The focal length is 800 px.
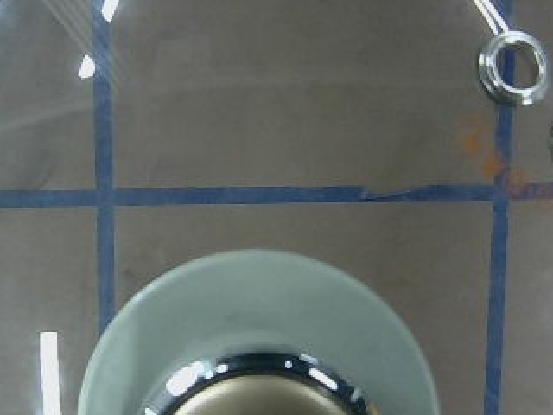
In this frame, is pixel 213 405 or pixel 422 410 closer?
pixel 213 405

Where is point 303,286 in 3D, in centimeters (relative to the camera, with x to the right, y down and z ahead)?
(0.5, 1.5, 15.3)

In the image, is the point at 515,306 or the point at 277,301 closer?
the point at 277,301

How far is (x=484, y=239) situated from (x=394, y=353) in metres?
0.336

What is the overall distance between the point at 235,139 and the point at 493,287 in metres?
0.180

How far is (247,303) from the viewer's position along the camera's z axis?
0.500 ft

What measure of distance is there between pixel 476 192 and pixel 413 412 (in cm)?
32.6

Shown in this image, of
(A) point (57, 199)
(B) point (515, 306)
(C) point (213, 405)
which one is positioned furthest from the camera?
(B) point (515, 306)

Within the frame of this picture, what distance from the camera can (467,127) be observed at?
1.478 ft

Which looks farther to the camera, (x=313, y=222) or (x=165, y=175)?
(x=313, y=222)

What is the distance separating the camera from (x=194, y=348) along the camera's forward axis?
0.152 m

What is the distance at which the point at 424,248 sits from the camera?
1.570ft

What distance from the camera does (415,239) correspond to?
47.7 cm

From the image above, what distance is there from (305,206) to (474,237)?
0.338 ft

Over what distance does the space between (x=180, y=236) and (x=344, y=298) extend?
10.93 inches

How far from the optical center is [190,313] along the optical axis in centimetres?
15.2

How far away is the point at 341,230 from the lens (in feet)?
1.519

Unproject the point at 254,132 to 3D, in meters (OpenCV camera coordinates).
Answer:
(-0.011, -0.039, 0.409)

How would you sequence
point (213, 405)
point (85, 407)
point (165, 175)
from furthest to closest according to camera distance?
point (165, 175)
point (85, 407)
point (213, 405)

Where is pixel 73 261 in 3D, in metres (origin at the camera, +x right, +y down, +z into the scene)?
(-0.094, 0.025, 0.364)

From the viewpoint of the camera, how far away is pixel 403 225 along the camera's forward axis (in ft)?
1.553

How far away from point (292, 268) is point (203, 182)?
27.3cm

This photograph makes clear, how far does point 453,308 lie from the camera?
488mm
